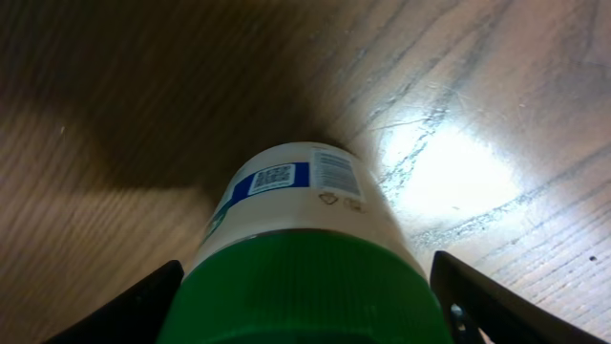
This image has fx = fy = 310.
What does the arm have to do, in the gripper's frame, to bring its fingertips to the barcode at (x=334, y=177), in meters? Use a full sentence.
The fingertips will meet the barcode at (x=334, y=177) after a gripper-frame move of 0.010 m right, 0.031 m up and 0.012 m forward.
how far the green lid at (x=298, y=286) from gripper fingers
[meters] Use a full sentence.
The distance separating the green lid at (x=298, y=286) from the fingertips is 0.039 m.
